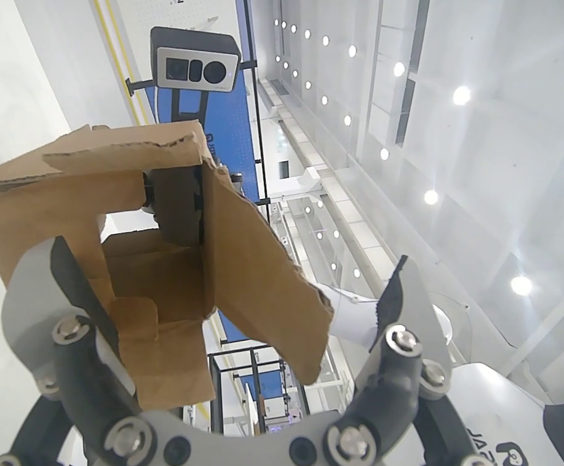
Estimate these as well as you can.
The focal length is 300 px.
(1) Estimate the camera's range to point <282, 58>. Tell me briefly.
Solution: Roughly 7.52m from the viewpoint.
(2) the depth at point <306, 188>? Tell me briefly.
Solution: Around 7.03m.
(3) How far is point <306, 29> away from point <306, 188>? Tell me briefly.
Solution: They're about 3.61m apart.
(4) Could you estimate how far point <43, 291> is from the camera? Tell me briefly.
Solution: Somewhere near 0.07m.
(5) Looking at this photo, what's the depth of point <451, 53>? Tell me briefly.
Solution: That's 4.28m.
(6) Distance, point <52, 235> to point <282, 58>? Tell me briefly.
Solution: Around 8.62m.
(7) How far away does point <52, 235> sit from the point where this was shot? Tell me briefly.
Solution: 0.10m or so.
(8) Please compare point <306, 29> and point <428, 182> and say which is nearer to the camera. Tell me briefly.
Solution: Going with point <428, 182>.
